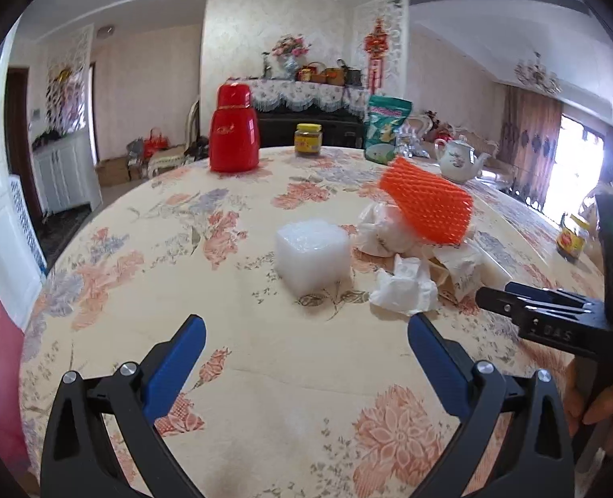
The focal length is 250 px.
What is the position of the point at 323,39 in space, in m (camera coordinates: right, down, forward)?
(0.191, -2.455, 2.102)

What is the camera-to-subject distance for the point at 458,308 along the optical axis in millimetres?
226

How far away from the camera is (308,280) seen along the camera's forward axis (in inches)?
8.94

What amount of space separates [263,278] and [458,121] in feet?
15.837

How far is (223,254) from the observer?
0.285 meters

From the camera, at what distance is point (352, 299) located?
0.773 ft

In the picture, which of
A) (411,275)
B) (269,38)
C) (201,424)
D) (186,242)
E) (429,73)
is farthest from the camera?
(429,73)

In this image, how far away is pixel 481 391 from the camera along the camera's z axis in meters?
0.052

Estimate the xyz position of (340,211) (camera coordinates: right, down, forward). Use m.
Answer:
(0.057, -0.065, 0.414)

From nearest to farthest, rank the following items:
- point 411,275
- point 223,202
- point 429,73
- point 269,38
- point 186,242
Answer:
point 411,275 → point 186,242 → point 223,202 → point 269,38 → point 429,73

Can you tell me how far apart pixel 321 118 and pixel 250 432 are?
2610 millimetres

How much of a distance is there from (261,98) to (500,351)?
2.472m

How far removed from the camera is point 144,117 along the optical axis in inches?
108.46

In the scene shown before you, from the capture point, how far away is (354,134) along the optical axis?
2.480 m

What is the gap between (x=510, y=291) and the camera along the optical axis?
181mm

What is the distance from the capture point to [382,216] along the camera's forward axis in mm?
284

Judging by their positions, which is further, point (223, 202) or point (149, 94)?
point (149, 94)

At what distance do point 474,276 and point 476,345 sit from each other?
0.079m

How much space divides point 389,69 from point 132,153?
3647 mm

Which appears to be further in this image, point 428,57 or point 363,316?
point 428,57

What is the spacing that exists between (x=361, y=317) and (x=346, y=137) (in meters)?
2.618

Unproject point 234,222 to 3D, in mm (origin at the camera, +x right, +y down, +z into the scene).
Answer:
(-107, -39, 353)

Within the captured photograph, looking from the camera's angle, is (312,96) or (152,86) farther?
(152,86)
